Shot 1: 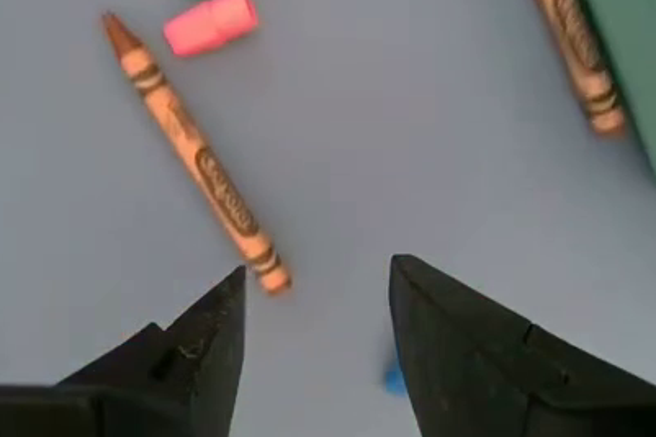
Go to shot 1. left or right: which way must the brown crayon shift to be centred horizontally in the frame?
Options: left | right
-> right
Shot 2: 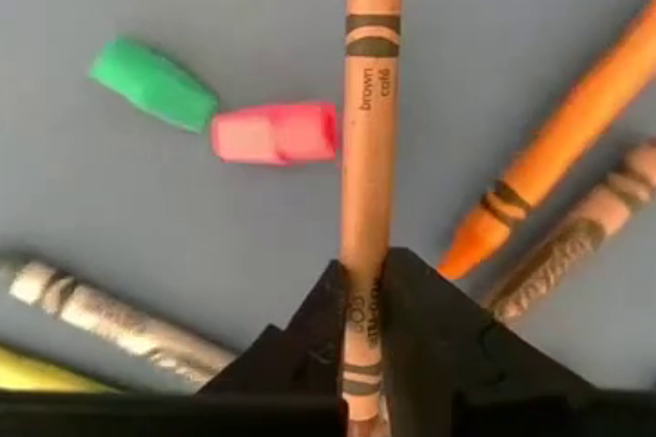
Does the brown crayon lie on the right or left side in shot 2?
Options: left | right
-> right
